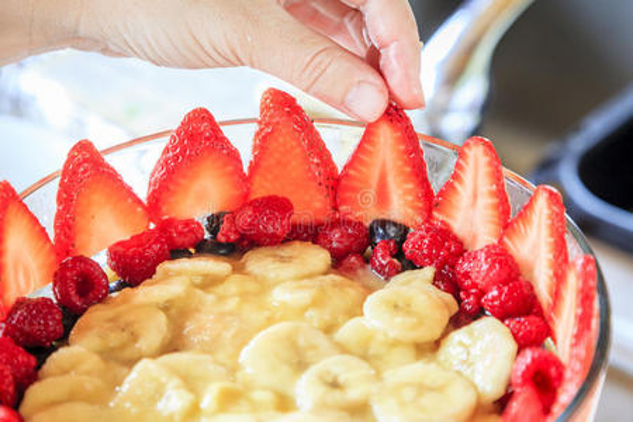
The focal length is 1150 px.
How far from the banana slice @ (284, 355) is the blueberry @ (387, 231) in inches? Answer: 2.8
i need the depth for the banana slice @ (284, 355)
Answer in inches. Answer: 13.8
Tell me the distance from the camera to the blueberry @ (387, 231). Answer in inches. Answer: 15.8
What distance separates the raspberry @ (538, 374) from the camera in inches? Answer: 13.4
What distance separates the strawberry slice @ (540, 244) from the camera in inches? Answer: 14.5
